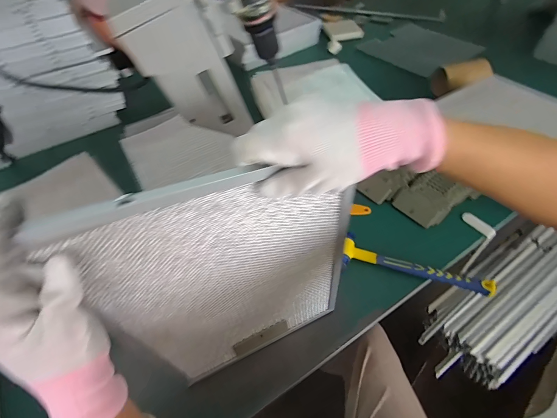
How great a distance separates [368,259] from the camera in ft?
1.799

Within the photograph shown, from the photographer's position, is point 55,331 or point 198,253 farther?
point 198,253

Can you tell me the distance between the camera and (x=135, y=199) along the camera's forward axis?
8.18 inches

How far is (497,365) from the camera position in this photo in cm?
56.4

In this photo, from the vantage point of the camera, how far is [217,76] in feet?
0.968

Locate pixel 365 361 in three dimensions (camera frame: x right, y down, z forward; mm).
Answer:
(179, 313, 612)

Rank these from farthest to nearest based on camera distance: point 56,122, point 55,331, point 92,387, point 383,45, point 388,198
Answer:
point 383,45, point 56,122, point 388,198, point 92,387, point 55,331

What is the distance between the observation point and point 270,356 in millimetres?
488

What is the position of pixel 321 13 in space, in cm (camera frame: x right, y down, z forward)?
(20.0, -90.4, 143.8)

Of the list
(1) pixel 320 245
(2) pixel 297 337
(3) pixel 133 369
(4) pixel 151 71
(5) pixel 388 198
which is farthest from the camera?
(5) pixel 388 198

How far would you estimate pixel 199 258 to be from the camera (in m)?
0.272

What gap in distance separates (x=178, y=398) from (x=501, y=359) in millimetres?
581

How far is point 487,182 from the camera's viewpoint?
0.225 meters

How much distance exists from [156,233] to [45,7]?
2.595 feet

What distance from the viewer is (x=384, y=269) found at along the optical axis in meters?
0.545

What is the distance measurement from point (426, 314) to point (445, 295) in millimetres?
62

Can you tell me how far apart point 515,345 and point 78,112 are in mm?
1187

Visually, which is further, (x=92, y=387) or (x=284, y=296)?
(x=284, y=296)

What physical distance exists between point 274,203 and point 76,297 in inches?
6.37

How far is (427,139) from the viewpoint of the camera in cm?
19.4

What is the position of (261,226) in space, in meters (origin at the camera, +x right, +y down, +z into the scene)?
(-0.016, 0.016, 0.275)

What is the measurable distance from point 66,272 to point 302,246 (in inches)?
8.34

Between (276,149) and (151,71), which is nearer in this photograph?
(276,149)
